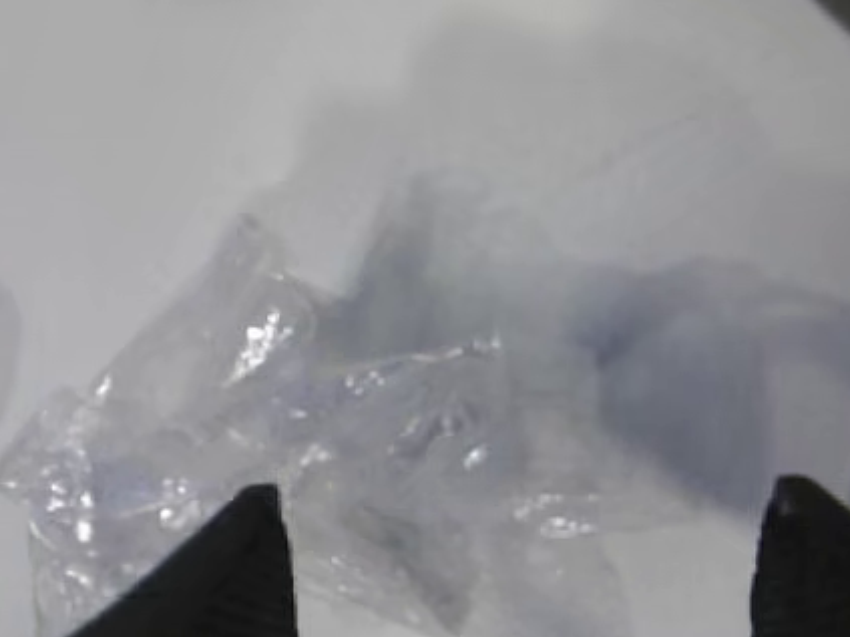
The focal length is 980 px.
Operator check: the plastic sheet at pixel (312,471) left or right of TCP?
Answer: left
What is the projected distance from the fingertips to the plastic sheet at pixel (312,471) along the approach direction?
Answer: 3.5 cm
